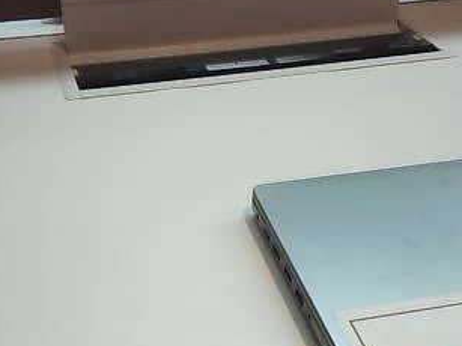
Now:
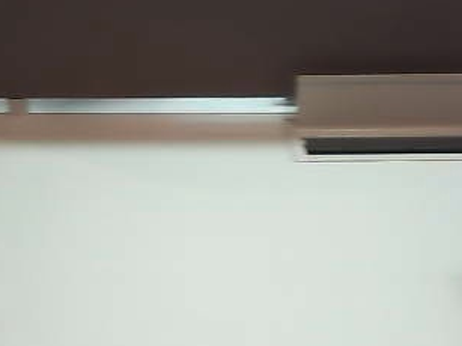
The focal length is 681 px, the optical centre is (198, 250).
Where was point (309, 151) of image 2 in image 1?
[80, 84]
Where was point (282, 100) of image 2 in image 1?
[51, 20]
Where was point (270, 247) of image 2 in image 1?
[44, 216]
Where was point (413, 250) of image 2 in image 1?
[188, 199]
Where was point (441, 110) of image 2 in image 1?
[215, 23]
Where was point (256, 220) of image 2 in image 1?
[29, 182]
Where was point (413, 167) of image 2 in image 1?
[189, 95]
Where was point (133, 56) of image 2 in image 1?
out of view
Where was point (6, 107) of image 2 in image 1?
out of view
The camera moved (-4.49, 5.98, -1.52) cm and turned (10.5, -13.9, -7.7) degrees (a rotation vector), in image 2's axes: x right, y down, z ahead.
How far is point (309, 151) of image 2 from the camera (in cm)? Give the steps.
In image 1: (80, 84)
Lens distortion: small
Without the rotation = (80, 84) rotated by (-10.5, 13.9, 7.7) degrees = (262, 210)
Disparity in y = 210 - 151 = 59 px
Pixels from centre = 210 - 250 = -40 px
Depth = (focal length * move down - pixels from centre * move ahead) / disparity = (681 * 5.98 - (-40) * (-1.52)) / 59 = (4072.38 - 60.8) / 59 = 4011.58 / 59 = 68.0 cm
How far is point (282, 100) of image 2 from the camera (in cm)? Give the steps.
In image 1: (51, 20)
Lens distortion: small
Without the rotation = (51, 20) rotated by (-10.5, 13.9, 7.7) degrees = (243, 150)
Disparity in y = 150 - 100 = 50 px
Pixels from centre = 150 - 250 = -100 px
Depth = (focal length * move down - pixels from centre * move ahead) / disparity = (681 * 5.98 - (-100) * (-1.52)) / 50 = (4072.38 - 152) / 50 = 3920.38 / 50 = 78.4 cm
